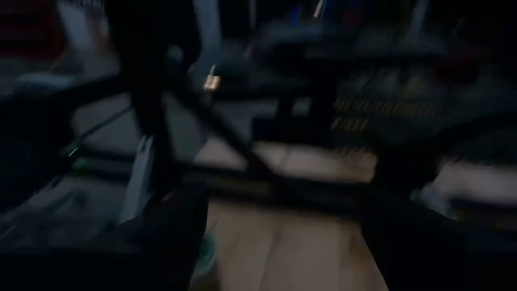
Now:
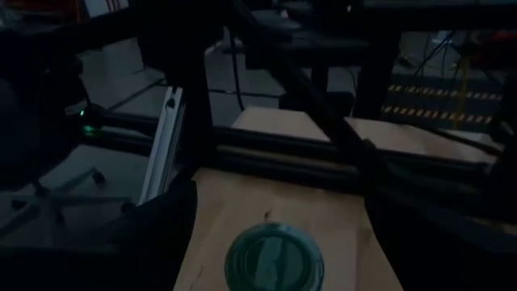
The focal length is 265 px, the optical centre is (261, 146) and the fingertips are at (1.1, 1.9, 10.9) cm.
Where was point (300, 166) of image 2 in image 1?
[240, 188]
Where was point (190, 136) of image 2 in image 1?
[159, 170]
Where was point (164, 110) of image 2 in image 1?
[138, 154]
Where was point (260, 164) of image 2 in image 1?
[212, 188]
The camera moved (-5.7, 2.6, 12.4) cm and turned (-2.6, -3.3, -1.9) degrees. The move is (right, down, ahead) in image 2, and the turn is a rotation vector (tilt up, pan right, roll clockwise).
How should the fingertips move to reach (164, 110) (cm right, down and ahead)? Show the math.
Match in image 1: (138, 154)
Lens distortion: small
With the camera's turn undone = (138, 154) rotated by (2.6, 3.3, 1.9) degrees = (156, 138)
Shift in y = 138 - 110 = 28 px
Pixels from centre = 138 - 146 = -8 px
Depth = (focal length × move down - pixels from centre × move ahead) / shift = (265 × 2.6 - (-8) × 12.4) / 28 = (689 - (-99.2)) / 28 = 788.2 / 28 = 28.2 cm
Right of the camera = (x - centre x) × depth / focal length = (164 - 261) × 28.2 / 265 = -10.3 cm
Down from the camera = (y - centre y) × depth / focal length = (110 - 146) × 28.2 / 265 = -3.8 cm
Offset = (right, down, depth) - fingertips = (-10.3, -3.8, 28.2) - (1.1, 1.9, 10.9) = (-11.4, -5.7, 17.3) cm
Between the fingers? no
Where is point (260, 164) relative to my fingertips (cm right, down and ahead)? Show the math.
Match in image 1: (212, 188)
Lens distortion: small
With the camera's turn undone = (212, 188) rotated by (2.6, 3.3, 1.9) degrees = (227, 174)
Shift in x = 227 - 260 = -33 px
Pixels from centre = 227 - 261 = -34 px
Depth = (focal length × move right - pixels from centre × move ahead) / shift = (265 × (-5.7) - (-34) × 12.4) / (-33) = (-1510.5 - (-421.6)) / (-33) = -1088.9 / (-33) = 33.0 cm
Right of the camera = (x - centre x) × depth / focal length = (260 - 261) × 33.0 / 265 = -0.1 cm
Down from the camera = (y - centre y) × depth / focal length = (164 - 146) × 33.0 / 265 = 2.2 cm
Offset = (right, down, depth) - fingertips = (-0.1, 2.2, 33.0) - (1.1, 1.9, 10.9) = (-1.2, 0.3, 22.1) cm
Between the fingers? no
